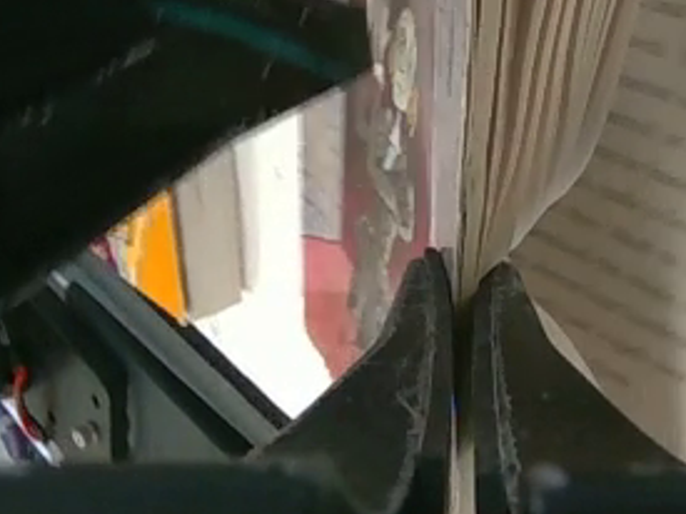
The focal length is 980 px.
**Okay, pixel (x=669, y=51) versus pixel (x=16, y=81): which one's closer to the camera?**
pixel (x=16, y=81)

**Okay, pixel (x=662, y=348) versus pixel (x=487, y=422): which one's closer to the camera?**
pixel (x=487, y=422)

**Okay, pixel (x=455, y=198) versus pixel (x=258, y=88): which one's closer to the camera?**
pixel (x=455, y=198)

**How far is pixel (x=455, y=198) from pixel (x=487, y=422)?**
47 mm

